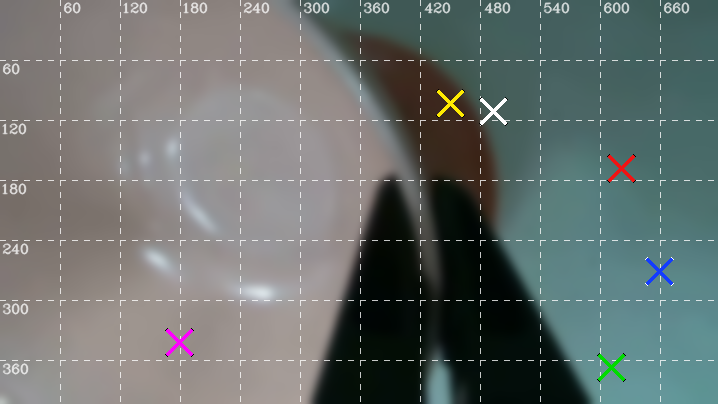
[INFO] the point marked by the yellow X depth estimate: 21.7 centimeters
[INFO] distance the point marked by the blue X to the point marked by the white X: 9.9 centimeters
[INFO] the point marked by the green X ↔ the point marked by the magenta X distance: 15.4 centimeters
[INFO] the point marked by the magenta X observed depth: 17.2 centimeters
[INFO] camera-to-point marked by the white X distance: 22.1 centimeters
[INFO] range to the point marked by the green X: 16.2 centimeters
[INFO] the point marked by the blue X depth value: 17.2 centimeters
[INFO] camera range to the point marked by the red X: 19.4 centimeters
